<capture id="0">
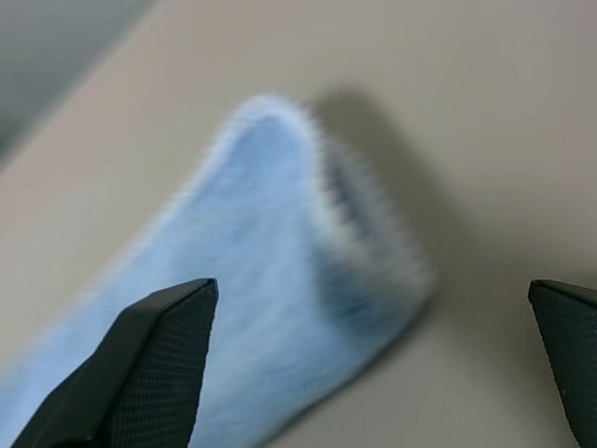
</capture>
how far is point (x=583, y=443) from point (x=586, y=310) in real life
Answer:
0.9 inches
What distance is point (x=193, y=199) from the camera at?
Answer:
7.4 inches
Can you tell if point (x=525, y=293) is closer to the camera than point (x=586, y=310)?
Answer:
no
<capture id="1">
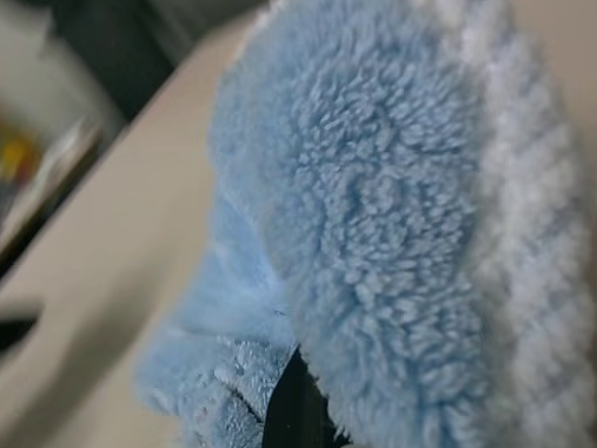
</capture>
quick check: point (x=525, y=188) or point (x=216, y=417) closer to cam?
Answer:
point (x=525, y=188)
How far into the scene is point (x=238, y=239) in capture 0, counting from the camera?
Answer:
6.3 inches
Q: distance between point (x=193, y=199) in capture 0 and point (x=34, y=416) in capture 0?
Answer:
5.2 inches
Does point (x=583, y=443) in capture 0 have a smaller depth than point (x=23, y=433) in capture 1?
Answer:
yes
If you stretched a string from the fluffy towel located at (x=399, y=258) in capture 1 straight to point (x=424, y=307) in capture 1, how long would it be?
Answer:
0.3 inches
